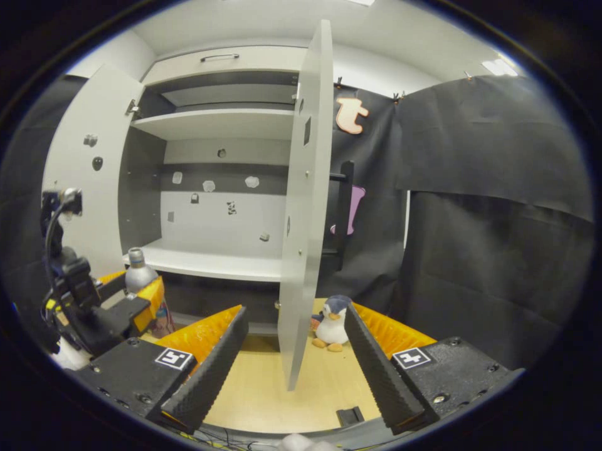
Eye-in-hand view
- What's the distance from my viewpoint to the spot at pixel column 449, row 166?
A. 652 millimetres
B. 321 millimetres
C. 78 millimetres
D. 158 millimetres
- A. 652 millimetres
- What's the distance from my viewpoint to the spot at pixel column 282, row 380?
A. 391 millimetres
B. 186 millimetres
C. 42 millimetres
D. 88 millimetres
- A. 391 millimetres
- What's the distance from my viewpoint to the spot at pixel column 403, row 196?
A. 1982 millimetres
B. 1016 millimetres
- B. 1016 millimetres
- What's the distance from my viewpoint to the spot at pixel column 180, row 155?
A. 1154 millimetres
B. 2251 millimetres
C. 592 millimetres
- C. 592 millimetres
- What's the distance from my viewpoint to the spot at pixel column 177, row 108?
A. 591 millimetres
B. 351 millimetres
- A. 591 millimetres
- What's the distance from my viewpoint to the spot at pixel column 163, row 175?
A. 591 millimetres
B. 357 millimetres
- A. 591 millimetres
